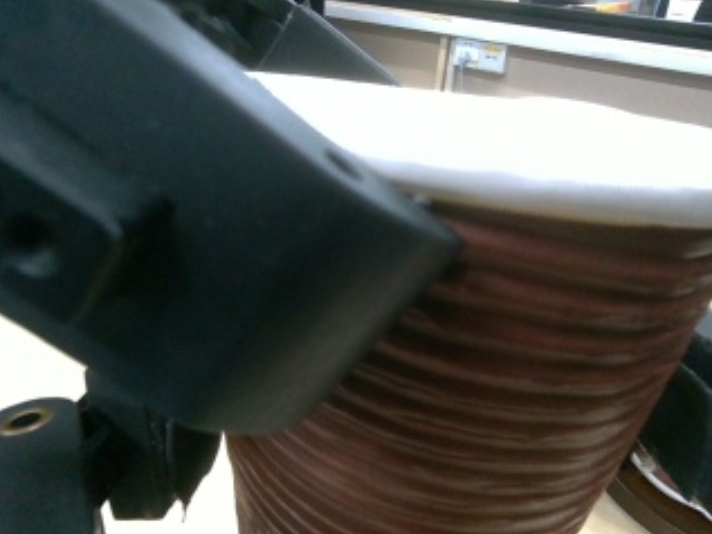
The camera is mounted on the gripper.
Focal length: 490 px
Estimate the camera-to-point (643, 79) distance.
approximately 1.30 metres

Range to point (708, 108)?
approximately 1.24 metres

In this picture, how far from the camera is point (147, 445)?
approximately 0.06 metres

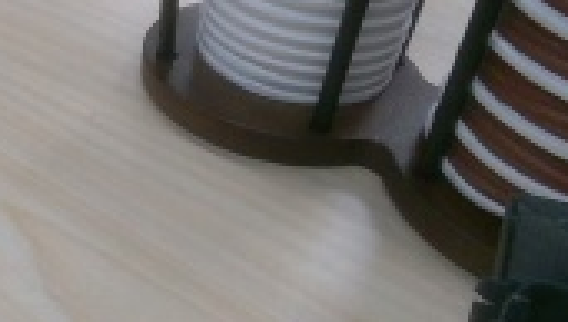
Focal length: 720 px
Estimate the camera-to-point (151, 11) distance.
approximately 0.33 metres

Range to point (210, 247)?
approximately 0.21 metres

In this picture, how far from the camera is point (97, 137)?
approximately 0.24 metres

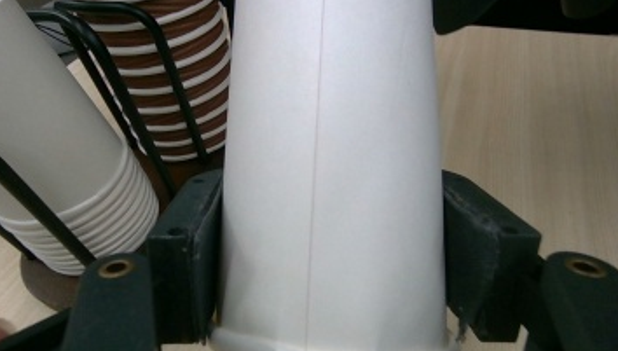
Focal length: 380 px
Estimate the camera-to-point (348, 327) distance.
approximately 0.07 metres

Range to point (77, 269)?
approximately 0.21 metres

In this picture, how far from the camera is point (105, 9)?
approximately 0.18 metres

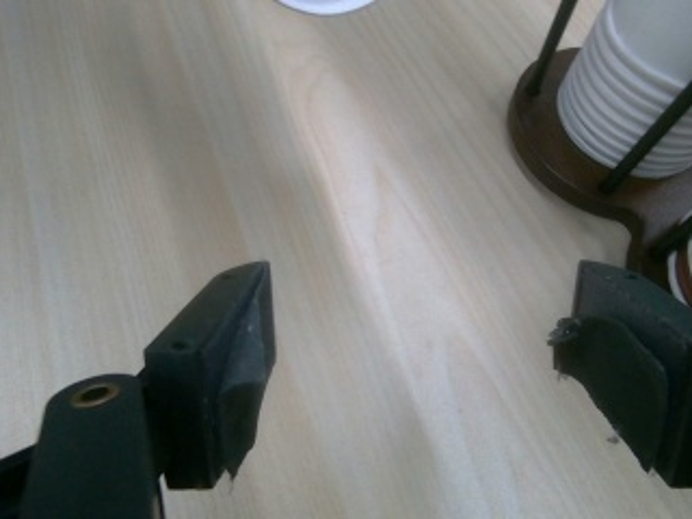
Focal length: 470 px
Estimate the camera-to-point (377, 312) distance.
approximately 0.19 metres

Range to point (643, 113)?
approximately 0.18 metres

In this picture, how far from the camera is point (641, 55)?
approximately 0.17 metres

